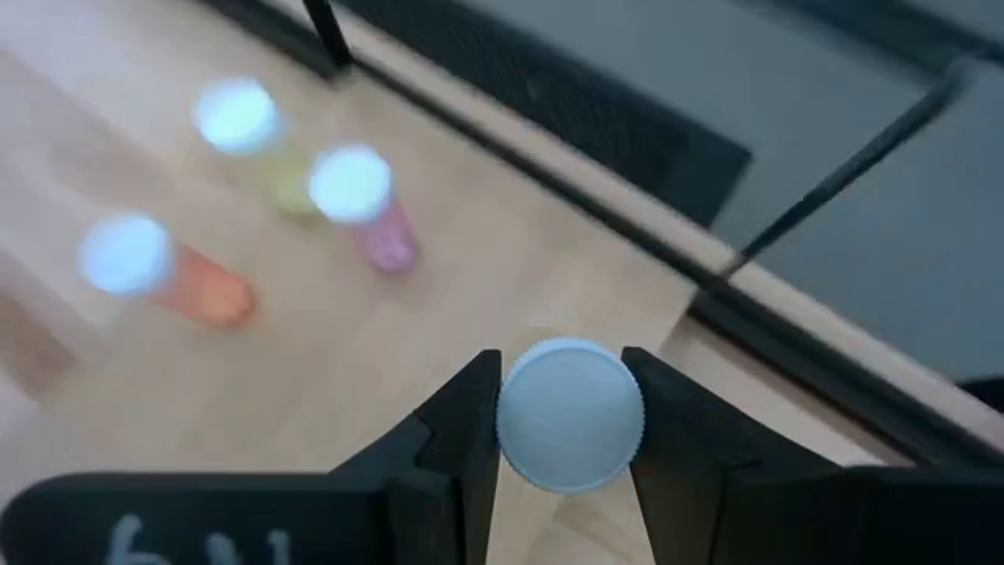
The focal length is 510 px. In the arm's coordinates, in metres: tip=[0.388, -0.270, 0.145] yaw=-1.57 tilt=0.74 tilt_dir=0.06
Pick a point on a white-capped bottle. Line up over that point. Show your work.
White-capped bottle: at (570, 416)
Going straight down, the gripper lands at: (561, 370)
Error right in the image ≈ 0.001 m
Error up in the image ≈ -0.012 m
Image right, in the arm's axes = (cos(yaw), sin(yaw)) = (cos(-1.57), sin(-1.57)) = (0.001, -1.000)
Image up, in the arm's axes = (-sin(yaw), cos(yaw)) = (1.000, 0.001)
Move = error right · image right + error up · image up = 0.001 · (0.001, -1.000) + (-0.012) · (1.000, 0.001) = (-0.012, -0.001) m
Target = tip + move = (0.388, -0.270) + (-0.012, -0.001) = (0.376, -0.271) m
Distance to move = √((-0.012)² + (-0.001)²) = 0.012 m
Lined up already (within 0.02 m)? 0.012 < 0.02, so yes
